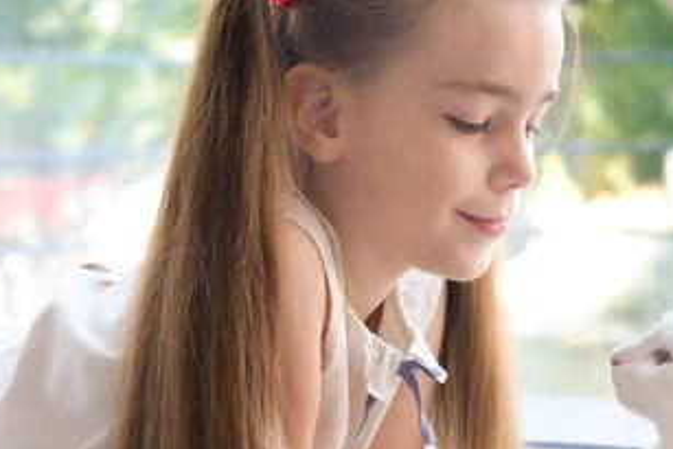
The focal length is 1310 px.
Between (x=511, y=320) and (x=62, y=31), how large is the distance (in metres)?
1.02

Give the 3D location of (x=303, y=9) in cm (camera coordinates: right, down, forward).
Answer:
(-3, -17, 105)

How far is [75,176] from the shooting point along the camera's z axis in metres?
2.06

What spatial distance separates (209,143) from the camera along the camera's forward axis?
100 centimetres

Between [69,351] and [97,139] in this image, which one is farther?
[97,139]

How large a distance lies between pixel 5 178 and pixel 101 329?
1002mm

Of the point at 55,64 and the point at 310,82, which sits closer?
the point at 310,82

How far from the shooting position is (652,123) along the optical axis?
176 cm

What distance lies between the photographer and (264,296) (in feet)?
3.17

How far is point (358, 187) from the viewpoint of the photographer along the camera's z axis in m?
1.05

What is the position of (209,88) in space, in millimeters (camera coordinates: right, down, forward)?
(-97, -104, 1016)

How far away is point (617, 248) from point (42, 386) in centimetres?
93

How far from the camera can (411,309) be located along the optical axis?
3.99 ft

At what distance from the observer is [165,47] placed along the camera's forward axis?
2.04 metres

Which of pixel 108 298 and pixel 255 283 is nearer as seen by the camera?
pixel 255 283

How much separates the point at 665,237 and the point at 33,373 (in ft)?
3.17

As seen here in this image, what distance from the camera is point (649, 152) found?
5.76 feet

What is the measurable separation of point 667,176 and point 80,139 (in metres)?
0.90

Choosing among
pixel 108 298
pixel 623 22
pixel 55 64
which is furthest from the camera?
pixel 55 64

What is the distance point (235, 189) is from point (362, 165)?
0.11 meters

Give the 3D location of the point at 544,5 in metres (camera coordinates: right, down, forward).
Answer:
(0.16, -0.17, 1.02)

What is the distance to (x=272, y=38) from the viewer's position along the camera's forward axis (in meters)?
1.02

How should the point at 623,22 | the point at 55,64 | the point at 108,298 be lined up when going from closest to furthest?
the point at 108,298, the point at 623,22, the point at 55,64
